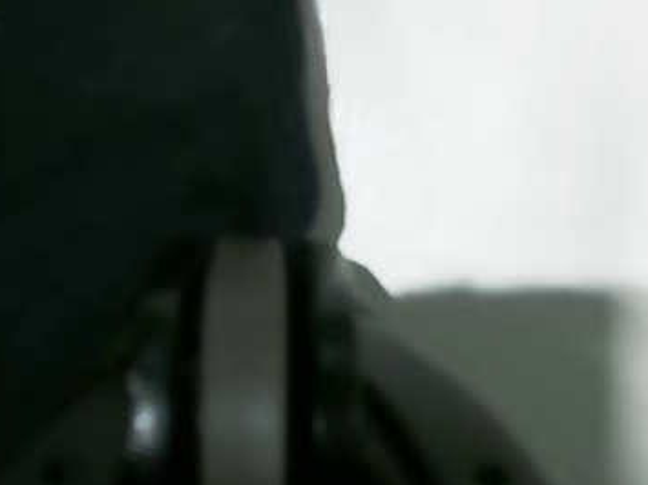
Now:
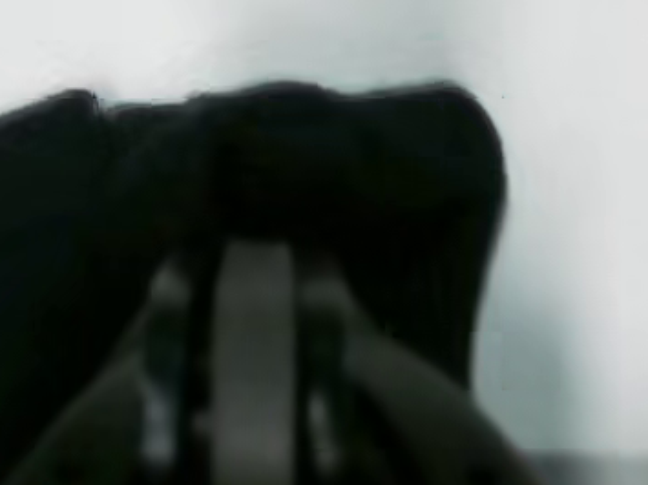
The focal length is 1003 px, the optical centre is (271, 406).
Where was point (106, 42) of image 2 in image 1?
out of view
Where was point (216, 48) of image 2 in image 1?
out of view
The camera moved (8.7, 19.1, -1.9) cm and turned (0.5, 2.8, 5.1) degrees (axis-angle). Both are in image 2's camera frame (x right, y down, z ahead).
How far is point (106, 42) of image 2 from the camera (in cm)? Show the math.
Match in image 1: out of view, so can't triangulate
Depth: about 16.4 cm
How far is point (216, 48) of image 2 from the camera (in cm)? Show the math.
Match in image 1: out of view, so can't triangulate
Depth: about 16.2 cm
